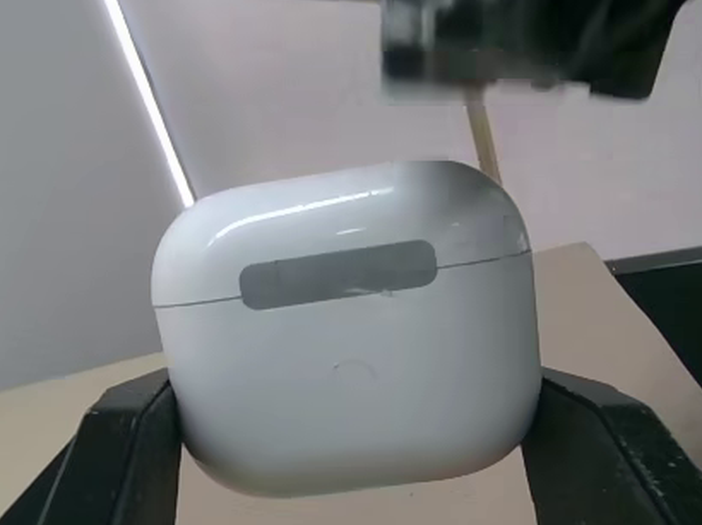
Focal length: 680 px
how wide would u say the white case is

Roughly 4.9 cm.

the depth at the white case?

Roughly 8.5 cm.

